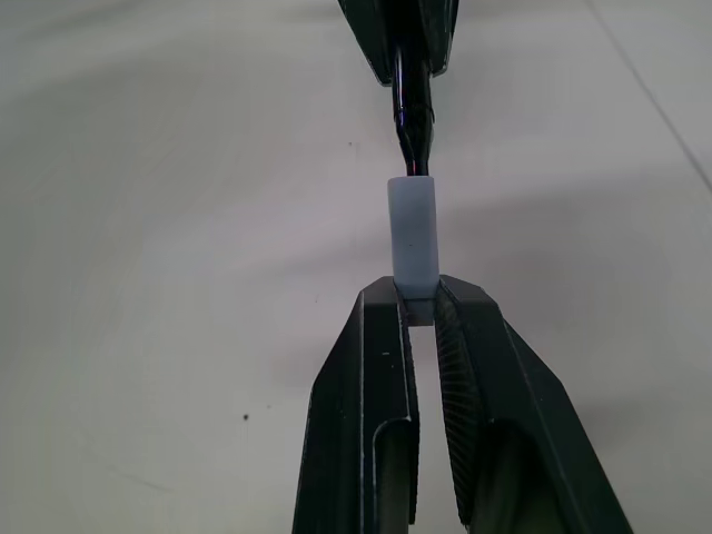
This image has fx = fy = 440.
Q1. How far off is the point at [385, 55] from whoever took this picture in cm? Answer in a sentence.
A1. I'd say 11.5 centimetres.

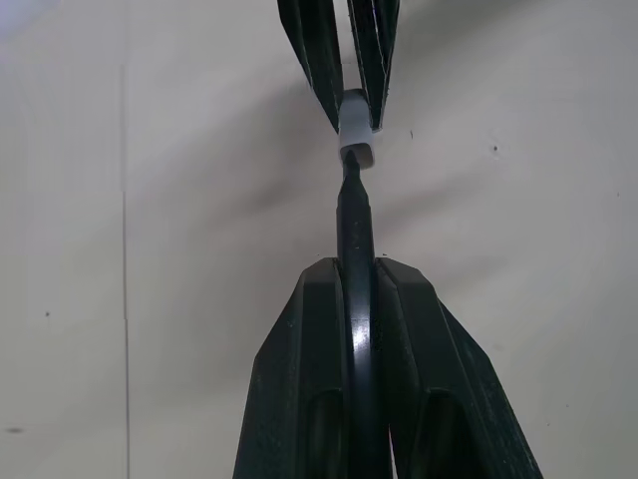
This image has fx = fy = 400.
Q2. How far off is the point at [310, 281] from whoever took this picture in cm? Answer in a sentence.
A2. I'd say 8.0 centimetres.

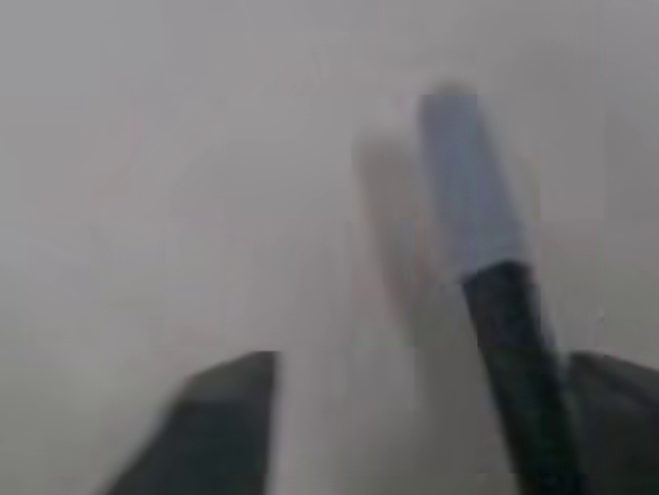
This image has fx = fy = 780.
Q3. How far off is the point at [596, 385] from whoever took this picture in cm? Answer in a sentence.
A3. I'd say 8.6 centimetres.

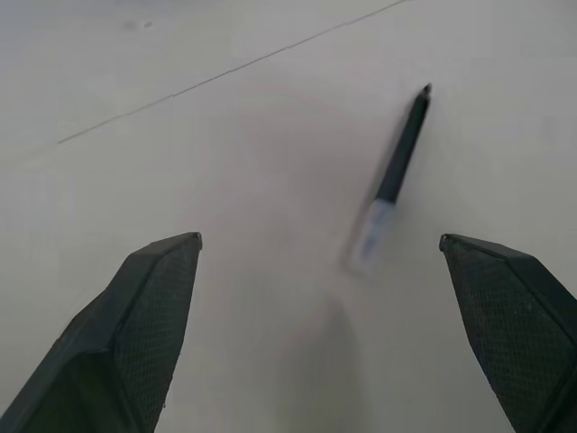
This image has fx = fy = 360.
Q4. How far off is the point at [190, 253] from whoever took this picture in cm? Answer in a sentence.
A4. I'd say 9.5 centimetres.

